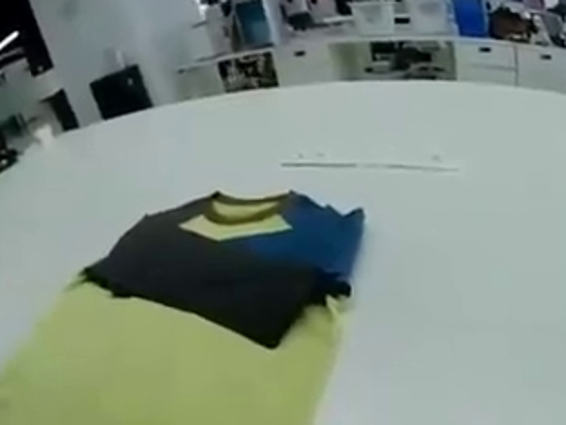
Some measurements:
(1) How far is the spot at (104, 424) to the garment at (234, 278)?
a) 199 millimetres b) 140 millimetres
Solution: a)
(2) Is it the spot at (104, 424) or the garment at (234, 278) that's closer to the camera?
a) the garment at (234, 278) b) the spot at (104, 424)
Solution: b)
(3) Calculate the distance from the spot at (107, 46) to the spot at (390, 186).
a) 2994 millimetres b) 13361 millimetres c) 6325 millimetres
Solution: a)
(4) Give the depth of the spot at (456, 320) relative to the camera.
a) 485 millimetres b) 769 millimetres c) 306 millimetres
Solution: c)
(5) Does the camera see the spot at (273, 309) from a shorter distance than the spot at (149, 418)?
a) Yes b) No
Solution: b)
